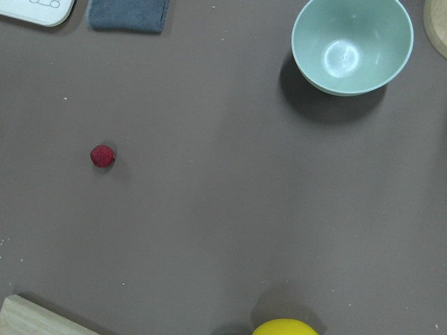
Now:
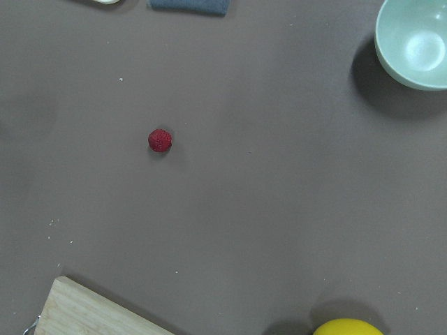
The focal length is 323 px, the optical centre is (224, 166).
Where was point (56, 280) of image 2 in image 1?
[6, 298]
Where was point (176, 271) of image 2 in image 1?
[123, 283]
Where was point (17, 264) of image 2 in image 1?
out of view
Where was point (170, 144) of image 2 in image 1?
[112, 159]
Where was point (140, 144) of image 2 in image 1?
[85, 160]
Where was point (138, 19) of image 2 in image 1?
[80, 40]
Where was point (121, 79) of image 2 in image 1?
[65, 98]
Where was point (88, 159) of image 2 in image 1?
[35, 178]
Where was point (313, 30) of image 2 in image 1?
[243, 44]
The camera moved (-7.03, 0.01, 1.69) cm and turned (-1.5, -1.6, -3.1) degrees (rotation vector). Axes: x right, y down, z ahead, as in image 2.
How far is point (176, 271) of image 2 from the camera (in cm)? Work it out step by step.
Match in image 1: (123, 283)
Lens distortion: small
With the camera's turn undone = (123, 283) rotated by (1.5, 1.6, 3.1) degrees = (128, 267)
Shift in x = 128 - 176 = -48 px
Pixels from centre = 128 - 224 = -96 px
Depth = (focal length * move right - pixels from centre * move ahead) / shift = (323 * (-7.03) - (-96) * 1.69) / (-48) = (-2270.69 - (-162.24)) / (-48) = -2108.45 / (-48) = 43.9 cm
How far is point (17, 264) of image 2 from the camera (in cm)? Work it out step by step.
Match in image 1: out of view, so can't triangulate
Estimated depth: about 48.5 cm
